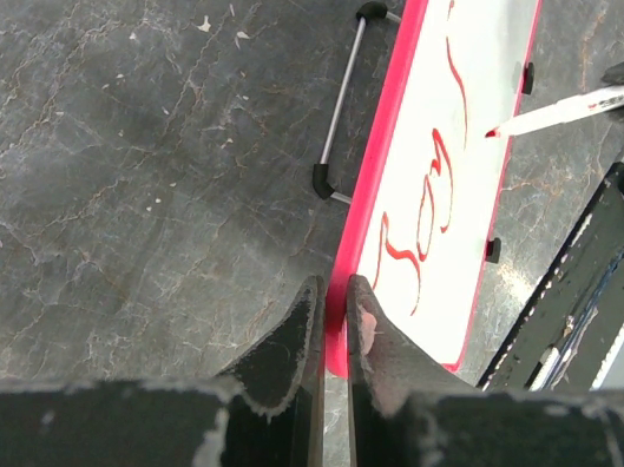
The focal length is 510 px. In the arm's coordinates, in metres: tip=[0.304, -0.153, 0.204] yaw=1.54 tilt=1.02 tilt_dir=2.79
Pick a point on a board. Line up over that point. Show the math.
Board: pixel (466, 57)
Going straight down, the gripper lands at: (198, 271)
Error right in the picture ≈ 0.083 m
Error up in the picture ≈ 0.096 m
Picture right, in the arm's axes = (cos(yaw), sin(yaw)) = (cos(1.54), sin(1.54)) = (0.031, 1.000)
Picture up, in the arm's axes = (-sin(yaw), cos(yaw)) = (-1.000, 0.031)
Move = error right × picture right + error up × picture up = 0.083 × (0.031, 1.000) + 0.096 × (-1.000, 0.031) = (-0.093, 0.086) m
Goal = tip + move = (0.304, -0.153) + (-0.093, 0.086) = (0.211, -0.067) m
Length of the move = √((-0.093)² + 0.086²) = 0.127 m
Lined up already (within 0.02 m)? 0.127 ≥ 0.02, so no
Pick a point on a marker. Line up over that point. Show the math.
Marker: pixel (572, 112)
Going straight down, the gripper lands at: (198, 271)
Error right in the picture ≈ 0.113 m
Error up in the picture ≈ 0.068 m
Picture right, in the arm's axes = (cos(yaw), sin(yaw)) = (cos(1.54), sin(1.54)) = (0.031, 1.000)
Picture up, in the arm's axes = (-sin(yaw), cos(yaw)) = (-1.000, 0.031)
Move = error right × picture right + error up × picture up = 0.113 × (0.031, 1.000) + 0.068 × (-1.000, 0.031) = (-0.064, 0.115) m
Goal = tip + move = (0.304, -0.153) + (-0.064, 0.115) = (0.240, -0.038) m
Length of the move = √((-0.064)² + 0.115²) = 0.132 m
Lined up already (within 0.02 m)? 0.132 ≥ 0.02, so no
